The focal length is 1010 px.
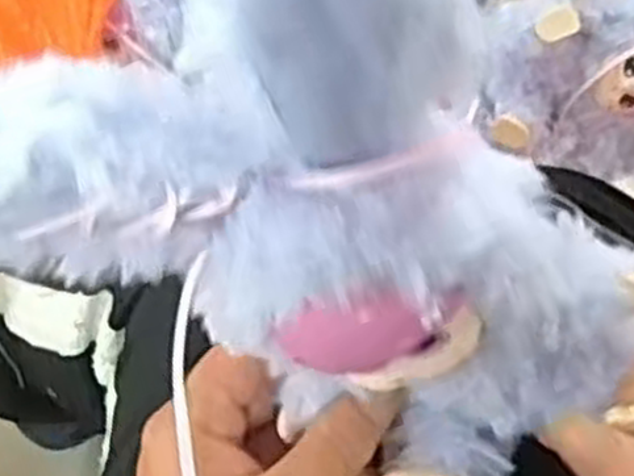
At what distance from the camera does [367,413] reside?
31.6 cm

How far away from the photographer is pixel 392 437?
12.96 inches

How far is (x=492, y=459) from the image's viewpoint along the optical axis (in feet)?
1.04

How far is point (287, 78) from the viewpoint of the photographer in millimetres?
225

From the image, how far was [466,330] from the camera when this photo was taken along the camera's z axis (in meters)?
0.28

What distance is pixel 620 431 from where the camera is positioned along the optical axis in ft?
0.95

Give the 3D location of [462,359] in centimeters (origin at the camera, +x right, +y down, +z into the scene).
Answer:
(3.9, 3.3, 28.0)

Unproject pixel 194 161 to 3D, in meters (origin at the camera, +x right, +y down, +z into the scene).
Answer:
(-0.030, -0.019, 0.243)

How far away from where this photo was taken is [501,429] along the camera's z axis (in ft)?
1.05

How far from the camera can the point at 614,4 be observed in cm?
67.2

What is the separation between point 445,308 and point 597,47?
46.4 cm

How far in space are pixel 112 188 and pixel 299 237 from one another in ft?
0.16

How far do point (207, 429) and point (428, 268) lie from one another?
9.8cm

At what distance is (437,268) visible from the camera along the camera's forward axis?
0.823ft

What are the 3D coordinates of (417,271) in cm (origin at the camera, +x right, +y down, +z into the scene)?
(2.4, 0.8, 24.9)
